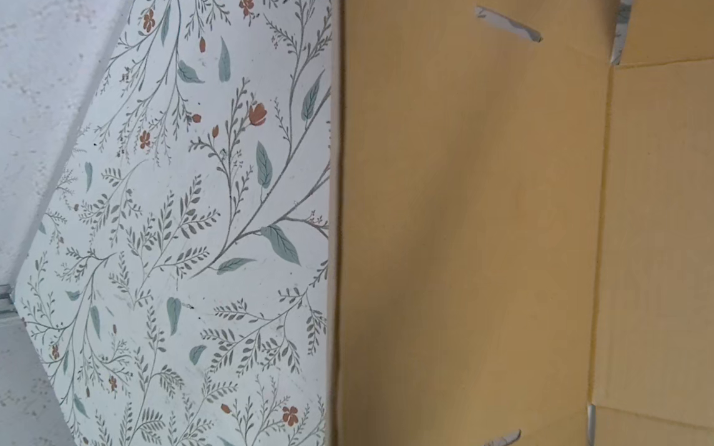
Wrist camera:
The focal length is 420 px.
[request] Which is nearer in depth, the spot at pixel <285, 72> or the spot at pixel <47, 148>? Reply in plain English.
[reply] Pretty sure it's the spot at pixel <285, 72>.
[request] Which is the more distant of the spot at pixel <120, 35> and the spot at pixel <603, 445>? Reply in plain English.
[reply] The spot at pixel <120, 35> is the farther one.
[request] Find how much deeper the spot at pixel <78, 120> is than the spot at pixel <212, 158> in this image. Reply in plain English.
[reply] Around 0.098 m deeper.
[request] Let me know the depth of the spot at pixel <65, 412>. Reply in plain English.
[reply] I'd estimate 0.443 m.
